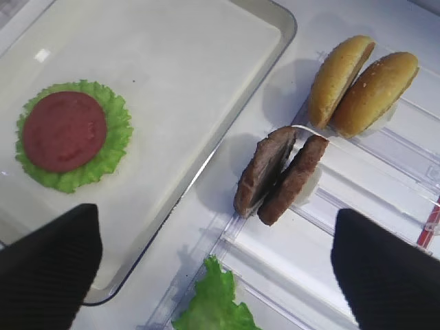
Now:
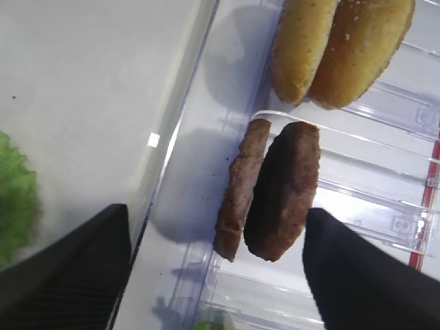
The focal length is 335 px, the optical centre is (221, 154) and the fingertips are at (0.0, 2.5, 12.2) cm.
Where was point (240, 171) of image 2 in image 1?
[263, 146]
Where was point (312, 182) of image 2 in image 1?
[311, 167]
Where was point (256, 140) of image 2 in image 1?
[280, 133]
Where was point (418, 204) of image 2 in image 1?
[414, 241]
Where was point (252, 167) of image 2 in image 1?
[272, 146]
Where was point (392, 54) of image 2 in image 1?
[393, 101]
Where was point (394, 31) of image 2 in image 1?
[397, 86]
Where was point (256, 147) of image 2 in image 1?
[279, 136]
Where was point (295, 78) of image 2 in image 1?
[320, 104]
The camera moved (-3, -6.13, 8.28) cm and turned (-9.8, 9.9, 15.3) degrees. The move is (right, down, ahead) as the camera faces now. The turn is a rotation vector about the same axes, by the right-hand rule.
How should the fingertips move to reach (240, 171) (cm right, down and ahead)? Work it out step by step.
In image 1: (263, 146)
Lens distortion: small
Corrected for the turn = (263, 146) rotated by (9.8, -9.9, -15.3) degrees = (194, 85)
Shift in y = 85 - 171 = -86 px
Pixels from centre = 85 - 154 = -69 px
Depth = (focal length * move down - pixels from centre * move ahead) / shift = (335 * (-6.13) - (-69) * 8.28) / (-86) = (-2053.55 - (-571.32)) / (-86) = -1482.23 / (-86) = 17.2 cm
Right of the camera = (x - centre x) * depth / focal length = (240 - 221) * 17.2 / 335 = 1.0 cm
Down from the camera = (y - centre y) * depth / focal length = (171 - 154) * 17.2 / 335 = 0.9 cm
From the fingertips = (right, down, depth) - fingertips = (1.0, 0.9, 17.2) - (0.0, 2.5, 12.2) = (1.0, -1.6, 5.0) cm
Between the fingers? no
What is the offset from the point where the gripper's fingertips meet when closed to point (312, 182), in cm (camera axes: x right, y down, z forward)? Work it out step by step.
In image 1: (311, 167)
Lens distortion: small
Corrected for the turn = (311, 167) rotated by (9.8, -9.9, -15.3) degrees = (245, 94)
Shift in y = 94 - 182 = -88 px
Pixels from centre = 94 - 154 = -60 px
Depth = (focal length * move down - pixels from centre * move ahead) / shift = (335 * (-6.13) - (-60) * 8.28) / (-88) = (-2053.55 - (-496.8)) / (-88) = -1556.75 / (-88) = 17.7 cm
Right of the camera = (x - centre x) * depth / focal length = (312 - 221) * 17.7 / 335 = 4.8 cm
Down from the camera = (y - centre y) * depth / focal length = (182 - 154) * 17.7 / 335 = 1.5 cm
From the fingertips = (right, down, depth) - fingertips = (4.8, 1.5, 17.7) - (0.0, 2.5, 12.2) = (4.8, -1.0, 5.5) cm
Between the fingers? no
